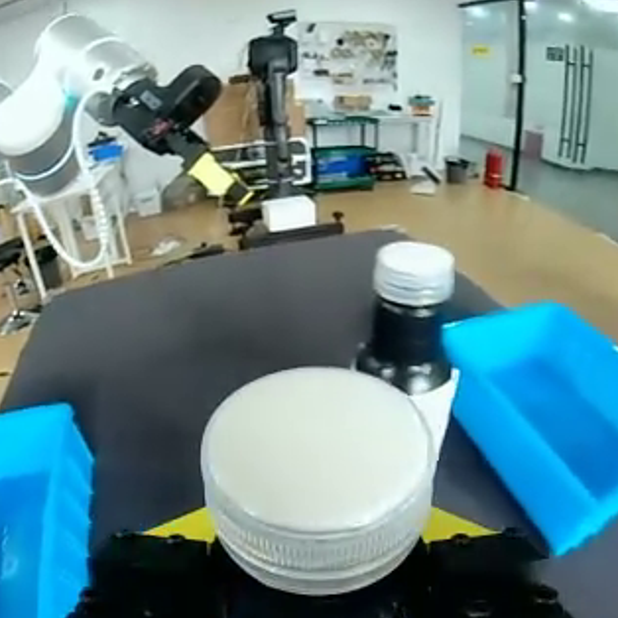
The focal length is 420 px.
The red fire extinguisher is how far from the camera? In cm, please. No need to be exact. 387 centimeters
